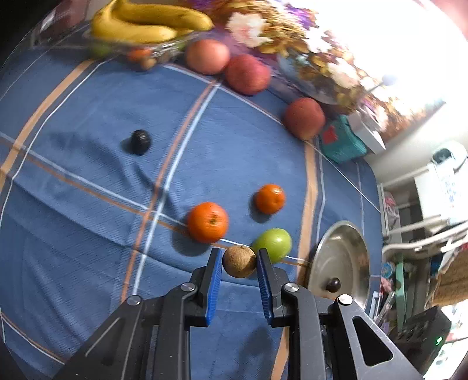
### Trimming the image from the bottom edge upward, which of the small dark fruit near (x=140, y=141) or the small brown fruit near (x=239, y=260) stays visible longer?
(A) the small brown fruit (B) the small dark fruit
(B)

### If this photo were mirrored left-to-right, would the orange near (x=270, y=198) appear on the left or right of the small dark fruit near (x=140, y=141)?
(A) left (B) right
(A)

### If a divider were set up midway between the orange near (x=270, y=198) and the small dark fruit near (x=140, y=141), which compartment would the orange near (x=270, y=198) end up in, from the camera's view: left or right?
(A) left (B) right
(B)

